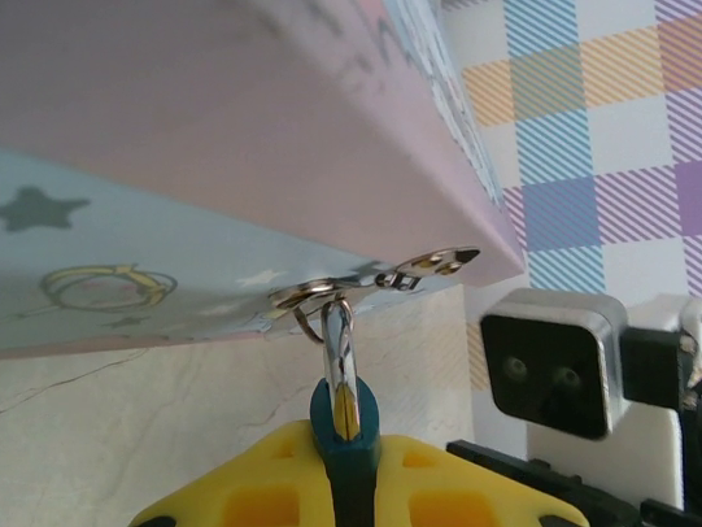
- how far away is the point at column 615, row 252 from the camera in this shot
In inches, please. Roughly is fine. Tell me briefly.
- About 25 in from the camera.
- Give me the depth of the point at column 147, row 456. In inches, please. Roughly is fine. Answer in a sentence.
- It's about 6 in away.
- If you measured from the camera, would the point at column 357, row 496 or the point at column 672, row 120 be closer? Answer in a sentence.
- I'd say the point at column 357, row 496.
